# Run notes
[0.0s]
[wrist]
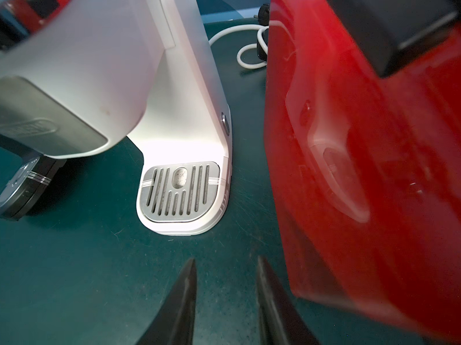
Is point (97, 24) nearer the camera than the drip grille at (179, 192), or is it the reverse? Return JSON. {"estimate": "point (97, 24)"}
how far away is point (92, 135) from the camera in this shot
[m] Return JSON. {"estimate_m": 0.090}
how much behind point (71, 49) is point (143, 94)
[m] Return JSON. {"estimate_m": 0.038}
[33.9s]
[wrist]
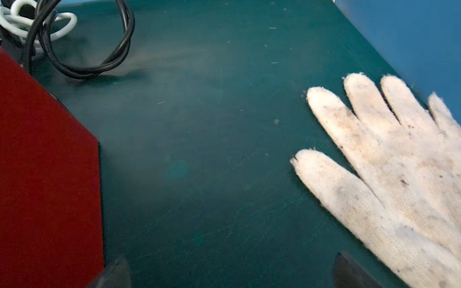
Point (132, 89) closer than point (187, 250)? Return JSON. {"estimate": false}
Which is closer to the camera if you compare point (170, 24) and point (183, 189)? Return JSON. {"estimate": "point (183, 189)"}
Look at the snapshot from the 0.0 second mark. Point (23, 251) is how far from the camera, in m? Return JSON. {"estimate_m": 0.259}
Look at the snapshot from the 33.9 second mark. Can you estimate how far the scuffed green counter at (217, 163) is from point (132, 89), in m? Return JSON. {"estimate_m": 0.132}
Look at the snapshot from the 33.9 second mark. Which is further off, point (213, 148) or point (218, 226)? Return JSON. {"estimate": "point (213, 148)"}
